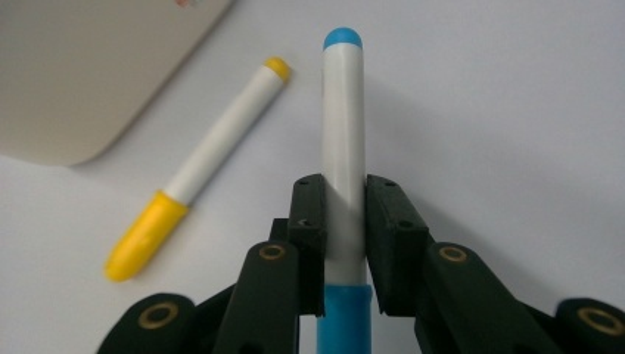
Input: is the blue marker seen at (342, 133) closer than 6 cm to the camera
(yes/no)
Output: No
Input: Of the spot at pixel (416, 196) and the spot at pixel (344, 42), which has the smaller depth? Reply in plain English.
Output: The spot at pixel (344, 42) is nearer the lens.
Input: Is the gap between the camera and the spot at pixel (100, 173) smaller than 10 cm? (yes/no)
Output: No
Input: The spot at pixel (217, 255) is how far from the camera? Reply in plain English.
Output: Roughly 15.5 cm.
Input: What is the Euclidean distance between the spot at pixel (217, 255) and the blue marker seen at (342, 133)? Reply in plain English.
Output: roughly 9.2 cm
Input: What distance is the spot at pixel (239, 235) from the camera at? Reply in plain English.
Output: 15.6 cm or so.
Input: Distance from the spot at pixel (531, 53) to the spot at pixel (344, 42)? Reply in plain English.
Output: approx 10.8 cm
